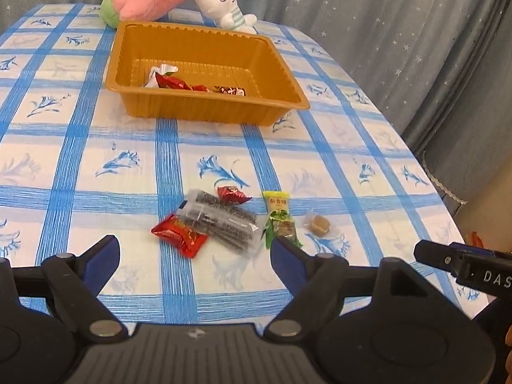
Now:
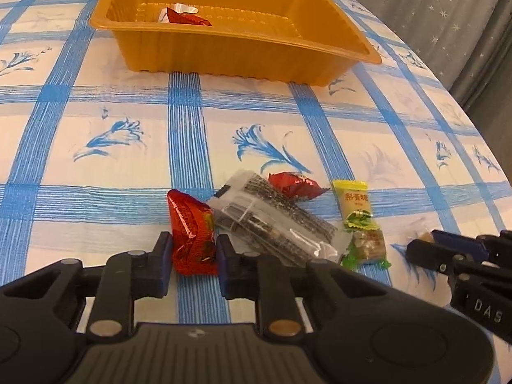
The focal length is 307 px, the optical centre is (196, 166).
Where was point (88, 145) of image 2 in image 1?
[104, 166]
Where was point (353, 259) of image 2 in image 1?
[271, 239]
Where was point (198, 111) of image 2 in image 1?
[175, 146]
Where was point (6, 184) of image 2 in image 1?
[51, 189]
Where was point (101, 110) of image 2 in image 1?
[111, 144]
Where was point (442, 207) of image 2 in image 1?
[356, 211]
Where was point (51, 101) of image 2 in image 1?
[76, 137]
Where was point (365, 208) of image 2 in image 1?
[284, 208]
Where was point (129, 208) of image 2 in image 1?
[131, 205]
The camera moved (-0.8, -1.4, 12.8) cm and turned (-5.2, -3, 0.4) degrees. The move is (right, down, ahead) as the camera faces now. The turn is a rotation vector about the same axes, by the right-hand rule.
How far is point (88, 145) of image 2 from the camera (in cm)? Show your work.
Same point in image 1: (104, 166)
Lens distortion: small
Corrected for the turn = (104, 166) rotated by (5.2, 3, -0.4) degrees = (121, 139)
Parallax in x = 121 - 88 = 33 px
Pixels from centre = 121 - 196 = -75 px
Depth = (focal length * move right - pixels from centre * move ahead) / parallax = (307 * (-0.8) - (-75) * 12.8) / 33 = (-245.6 - (-960)) / 33 = 714.4 / 33 = 21.6 cm
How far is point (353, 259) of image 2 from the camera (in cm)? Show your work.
Same point in image 1: (271, 239)
Lens distortion: too large to triangulate
Estimated depth ~ 17.5 cm
